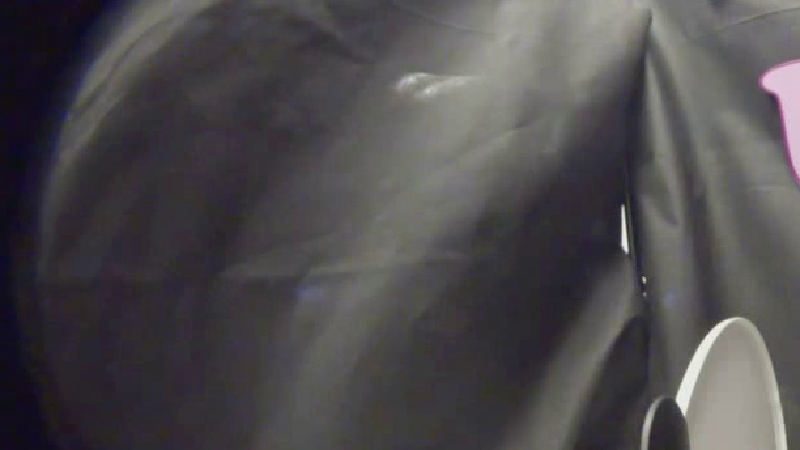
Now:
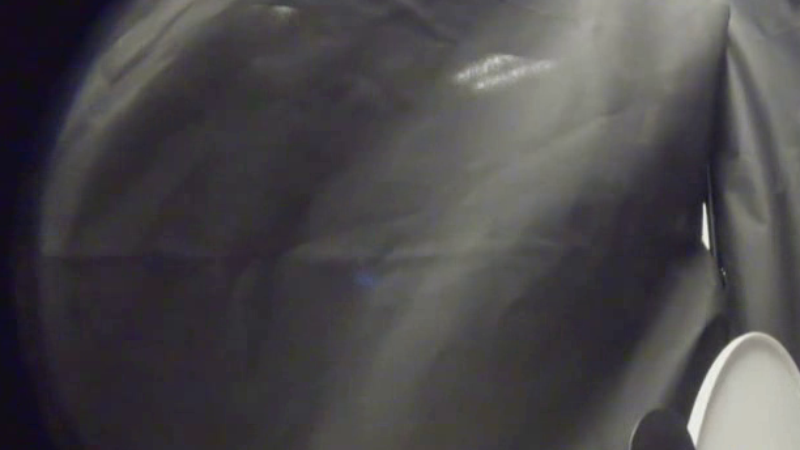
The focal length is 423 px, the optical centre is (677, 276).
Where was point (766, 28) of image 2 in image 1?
[688, 31]
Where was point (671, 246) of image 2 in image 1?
[588, 252]
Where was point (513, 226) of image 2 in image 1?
[421, 241]
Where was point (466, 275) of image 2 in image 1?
[379, 289]
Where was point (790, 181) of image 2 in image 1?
[703, 183]
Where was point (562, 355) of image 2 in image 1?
[473, 363]
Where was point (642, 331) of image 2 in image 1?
[553, 337]
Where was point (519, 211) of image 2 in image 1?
[427, 226]
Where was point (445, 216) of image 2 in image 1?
[360, 234]
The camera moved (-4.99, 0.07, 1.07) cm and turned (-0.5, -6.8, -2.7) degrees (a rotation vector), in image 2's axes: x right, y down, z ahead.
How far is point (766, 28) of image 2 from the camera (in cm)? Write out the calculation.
Match in image 1: (688, 31)
Lens distortion: too large to triangulate
Estimated depth: about 70.4 cm
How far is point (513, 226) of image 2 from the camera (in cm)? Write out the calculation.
Match in image 1: (421, 241)
Lens distortion: too large to triangulate
Estimated depth: about 37.6 cm
